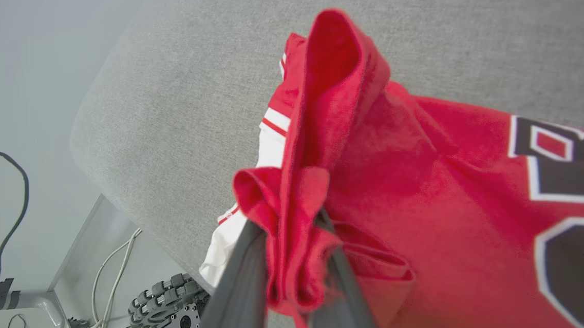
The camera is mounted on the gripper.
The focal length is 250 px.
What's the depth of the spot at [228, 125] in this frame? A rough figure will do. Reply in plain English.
From the viewpoint of this photo, the spot at [228, 125] is 23 cm away.
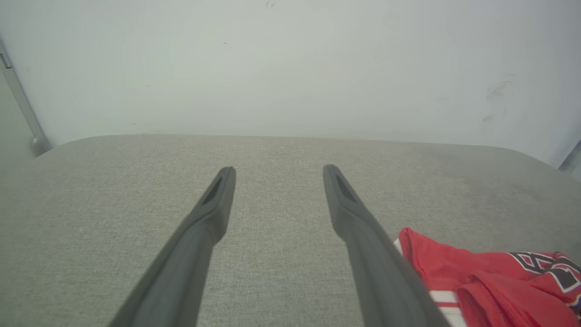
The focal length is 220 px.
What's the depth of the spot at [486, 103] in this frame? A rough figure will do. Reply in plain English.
From the viewpoint of this photo, the spot at [486, 103] is 71 cm away.
